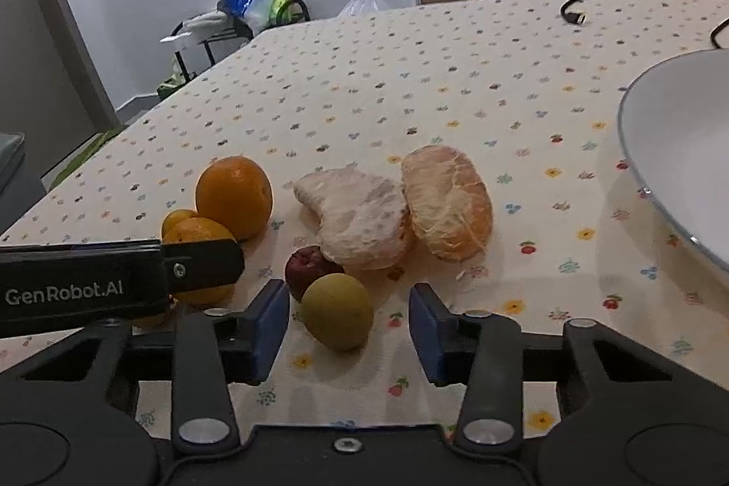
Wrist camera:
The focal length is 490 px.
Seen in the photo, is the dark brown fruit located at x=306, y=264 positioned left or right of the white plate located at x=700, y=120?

left

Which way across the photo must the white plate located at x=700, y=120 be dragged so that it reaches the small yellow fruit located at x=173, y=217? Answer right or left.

left

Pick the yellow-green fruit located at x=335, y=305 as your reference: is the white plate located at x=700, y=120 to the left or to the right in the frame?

right

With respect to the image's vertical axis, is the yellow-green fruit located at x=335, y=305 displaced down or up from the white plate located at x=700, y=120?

down

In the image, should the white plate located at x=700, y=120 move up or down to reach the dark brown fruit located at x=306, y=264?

down

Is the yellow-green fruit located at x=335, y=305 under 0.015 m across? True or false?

false

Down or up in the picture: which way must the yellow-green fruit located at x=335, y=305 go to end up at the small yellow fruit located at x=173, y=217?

up

